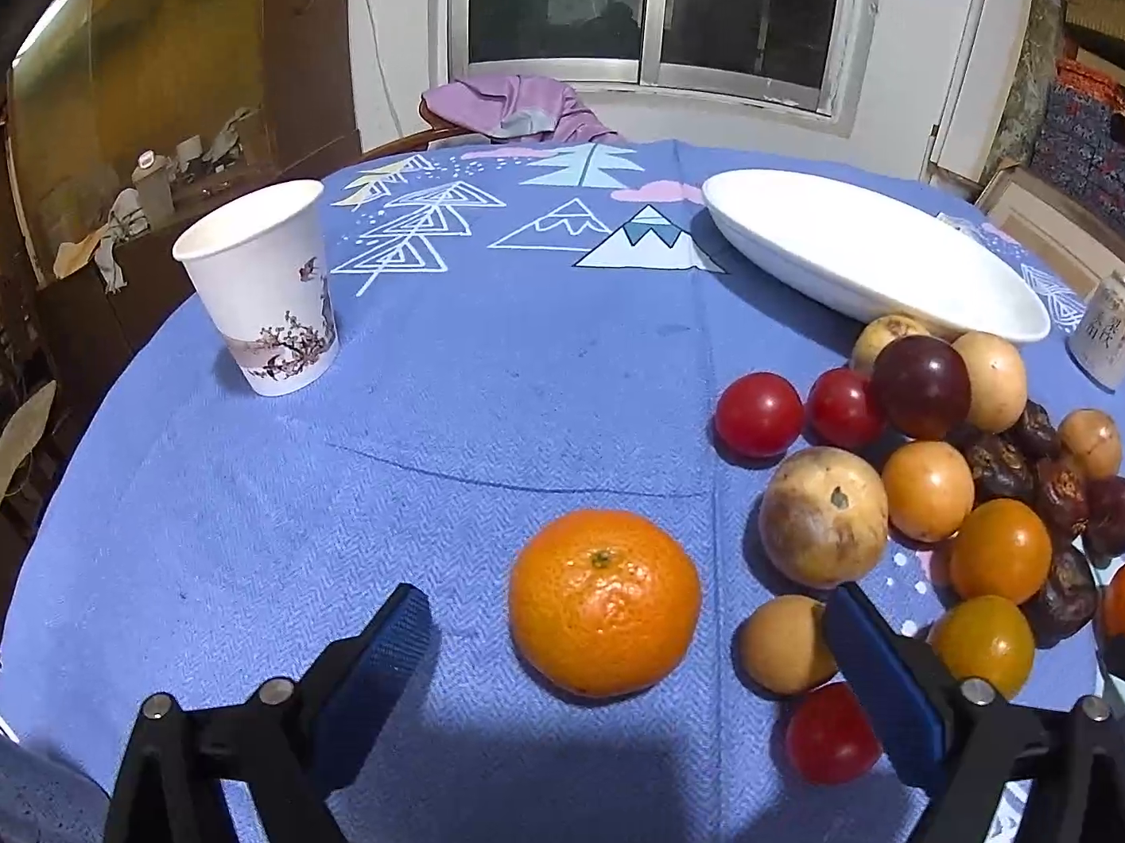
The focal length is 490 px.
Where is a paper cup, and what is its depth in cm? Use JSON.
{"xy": [264, 284], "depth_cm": 14.5}
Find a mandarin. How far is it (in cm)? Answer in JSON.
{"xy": [605, 601], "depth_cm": 10.0}
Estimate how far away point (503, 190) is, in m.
0.350
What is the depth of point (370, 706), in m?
0.076
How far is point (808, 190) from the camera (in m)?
0.348
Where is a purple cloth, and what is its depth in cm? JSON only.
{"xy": [513, 106], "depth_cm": 80.9}
